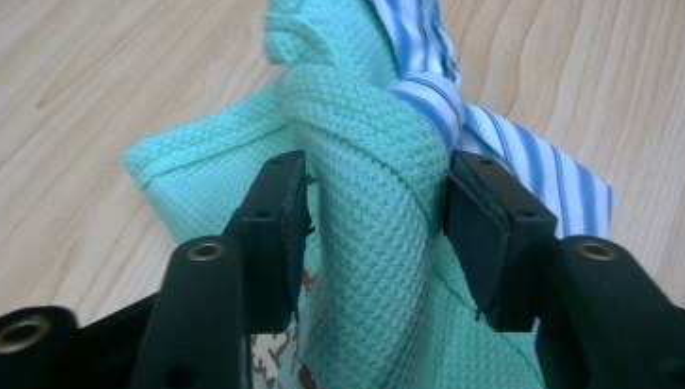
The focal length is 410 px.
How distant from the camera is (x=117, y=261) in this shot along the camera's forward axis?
0.161 metres

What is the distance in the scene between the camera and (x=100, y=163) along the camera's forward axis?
7.01 inches

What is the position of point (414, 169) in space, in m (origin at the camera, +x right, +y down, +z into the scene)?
(0.017, -0.006, 0.098)

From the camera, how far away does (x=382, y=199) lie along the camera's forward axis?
0.096 m

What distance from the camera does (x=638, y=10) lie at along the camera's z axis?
18.6 cm

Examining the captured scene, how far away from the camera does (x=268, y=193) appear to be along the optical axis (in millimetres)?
88

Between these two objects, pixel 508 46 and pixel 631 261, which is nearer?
pixel 631 261

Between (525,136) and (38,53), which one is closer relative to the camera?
(525,136)

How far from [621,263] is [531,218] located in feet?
0.051

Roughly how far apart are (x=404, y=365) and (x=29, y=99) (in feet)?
0.685

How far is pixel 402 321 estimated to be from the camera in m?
0.093

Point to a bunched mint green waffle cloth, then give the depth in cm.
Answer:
(365, 153), 9.8 cm

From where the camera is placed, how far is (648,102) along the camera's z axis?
0.547ft

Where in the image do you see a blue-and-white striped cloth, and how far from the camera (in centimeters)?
(421,50), 13.7 centimeters

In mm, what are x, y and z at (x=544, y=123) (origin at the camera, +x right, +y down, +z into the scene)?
(83, -29, 167)

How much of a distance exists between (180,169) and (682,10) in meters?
0.233

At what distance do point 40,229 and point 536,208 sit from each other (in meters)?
0.185

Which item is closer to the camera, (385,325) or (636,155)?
(385,325)

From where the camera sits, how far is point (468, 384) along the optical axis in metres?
0.117
